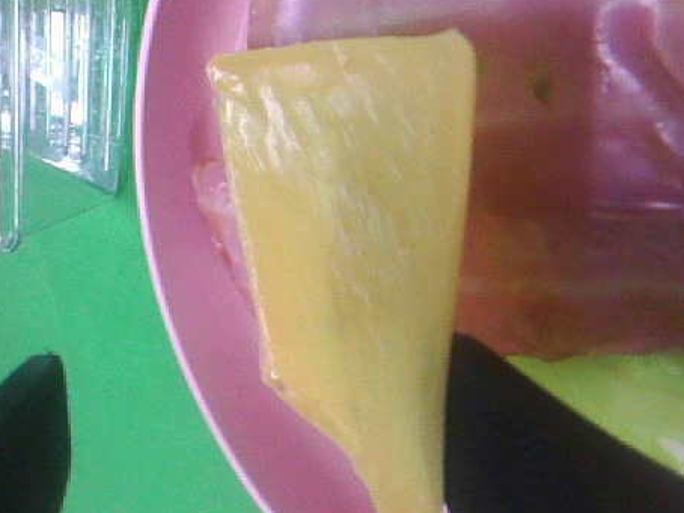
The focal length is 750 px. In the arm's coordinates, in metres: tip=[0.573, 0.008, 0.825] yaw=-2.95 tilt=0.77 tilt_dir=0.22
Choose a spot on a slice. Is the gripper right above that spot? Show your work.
Slice: pixel (347, 133)
Spot straight below the gripper: (275, 372)
Gap right in the picture ≈ 0.006 m
Gap up in the picture ≈ 0.042 m
Picture right, in the arm's axes = (cos(yaw), sin(yaw)) = (cos(-2.95), sin(-2.95)) = (-0.982, -0.190)
Picture up, in the arm's axes = (-sin(yaw), cos(yaw)) = (0.190, -0.982)
Move = gap right × picture right + gap up × picture up = 0.006 × (-0.982, -0.190) + 0.042 × (0.190, -0.982) = (0.002, -0.042) m
Goal = tip + move = (0.573, 0.008) + (0.002, -0.042) = (0.575, -0.034) m
Distance to move = √(0.002² + (-0.042)²) = 0.042 m
Lined up (within 0.02 m)? 0.042 ≥ 0.02, so no
